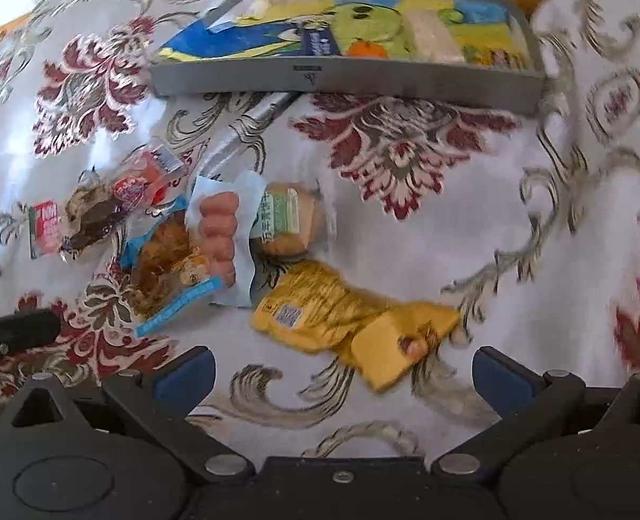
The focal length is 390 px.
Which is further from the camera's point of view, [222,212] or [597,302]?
[222,212]

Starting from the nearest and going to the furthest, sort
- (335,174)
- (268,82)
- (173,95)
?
1. (335,174)
2. (268,82)
3. (173,95)

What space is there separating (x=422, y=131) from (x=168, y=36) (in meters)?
0.312

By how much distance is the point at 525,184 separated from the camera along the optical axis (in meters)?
0.221

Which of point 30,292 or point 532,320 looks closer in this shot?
point 532,320

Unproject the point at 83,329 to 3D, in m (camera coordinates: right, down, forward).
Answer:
(-0.166, 0.049, 0.240)

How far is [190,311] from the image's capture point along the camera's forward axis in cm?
24.5

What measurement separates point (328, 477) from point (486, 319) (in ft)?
0.561

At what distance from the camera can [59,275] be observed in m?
0.270

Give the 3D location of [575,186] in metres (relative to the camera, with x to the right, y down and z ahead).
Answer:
(0.171, -0.049, 0.224)

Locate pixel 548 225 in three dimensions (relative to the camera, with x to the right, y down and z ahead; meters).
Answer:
(0.144, -0.021, 0.222)

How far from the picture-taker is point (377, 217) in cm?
25.2

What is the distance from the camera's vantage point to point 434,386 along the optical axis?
0.178 metres

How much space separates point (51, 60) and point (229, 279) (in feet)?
1.218

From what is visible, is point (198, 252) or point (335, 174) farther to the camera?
point (335, 174)

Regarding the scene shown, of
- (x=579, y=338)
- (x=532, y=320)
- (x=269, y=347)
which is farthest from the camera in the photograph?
(x=269, y=347)

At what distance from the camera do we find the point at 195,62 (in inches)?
12.06

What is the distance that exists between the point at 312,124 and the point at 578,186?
0.199m

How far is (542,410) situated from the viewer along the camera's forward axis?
0.225 feet

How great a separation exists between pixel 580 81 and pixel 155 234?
350 millimetres

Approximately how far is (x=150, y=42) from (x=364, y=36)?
23.7 centimetres

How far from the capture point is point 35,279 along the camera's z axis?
26.3 cm

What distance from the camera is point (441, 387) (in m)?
0.175
